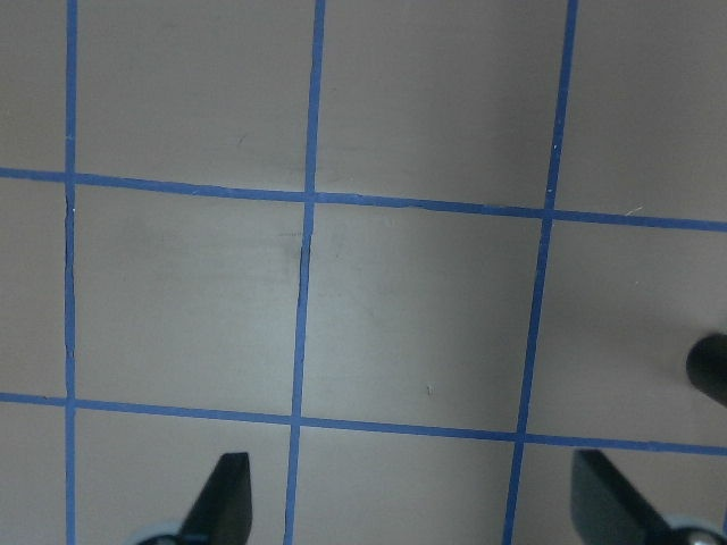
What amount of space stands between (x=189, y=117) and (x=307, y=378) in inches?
11.45

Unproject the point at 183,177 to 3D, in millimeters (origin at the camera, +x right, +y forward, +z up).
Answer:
(-186, 528, 95)

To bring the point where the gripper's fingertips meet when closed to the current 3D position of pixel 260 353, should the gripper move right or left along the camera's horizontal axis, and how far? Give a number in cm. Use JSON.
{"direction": "left", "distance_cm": 12.5}

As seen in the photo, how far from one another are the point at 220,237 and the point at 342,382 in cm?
19.6

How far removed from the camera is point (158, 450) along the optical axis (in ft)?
1.86

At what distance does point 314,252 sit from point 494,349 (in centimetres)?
21.3

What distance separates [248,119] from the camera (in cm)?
51.9

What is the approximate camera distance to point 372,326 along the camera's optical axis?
1.795ft

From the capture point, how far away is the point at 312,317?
54.6cm

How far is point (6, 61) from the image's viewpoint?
0.51 metres

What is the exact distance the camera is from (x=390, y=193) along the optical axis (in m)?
0.53

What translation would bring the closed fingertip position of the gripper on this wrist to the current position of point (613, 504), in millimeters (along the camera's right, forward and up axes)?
(44, -41, 5)

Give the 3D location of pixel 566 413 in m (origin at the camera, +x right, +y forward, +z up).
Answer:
(0.210, 0.558, -0.151)

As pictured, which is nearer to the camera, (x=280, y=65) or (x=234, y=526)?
(x=234, y=526)

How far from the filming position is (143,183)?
52.9 cm

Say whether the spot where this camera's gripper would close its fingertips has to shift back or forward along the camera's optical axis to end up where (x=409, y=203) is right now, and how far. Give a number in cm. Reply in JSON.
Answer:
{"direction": "forward", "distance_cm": 36.9}

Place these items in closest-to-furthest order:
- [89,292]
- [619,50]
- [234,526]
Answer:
[234,526]
[619,50]
[89,292]

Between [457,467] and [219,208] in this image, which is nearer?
[219,208]

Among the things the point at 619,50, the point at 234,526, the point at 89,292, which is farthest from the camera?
the point at 89,292

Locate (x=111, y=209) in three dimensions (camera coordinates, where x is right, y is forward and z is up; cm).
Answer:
(-26.0, 53.3, 6.3)

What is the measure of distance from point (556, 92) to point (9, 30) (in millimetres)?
537

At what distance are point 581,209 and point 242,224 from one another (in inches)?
13.47

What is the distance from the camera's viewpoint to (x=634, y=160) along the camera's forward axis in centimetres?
52.2

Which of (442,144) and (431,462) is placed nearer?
(442,144)

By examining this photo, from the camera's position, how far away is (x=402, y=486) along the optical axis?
57.1cm

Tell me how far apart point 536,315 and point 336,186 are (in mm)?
244

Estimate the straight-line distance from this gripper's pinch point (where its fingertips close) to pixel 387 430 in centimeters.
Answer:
41.8
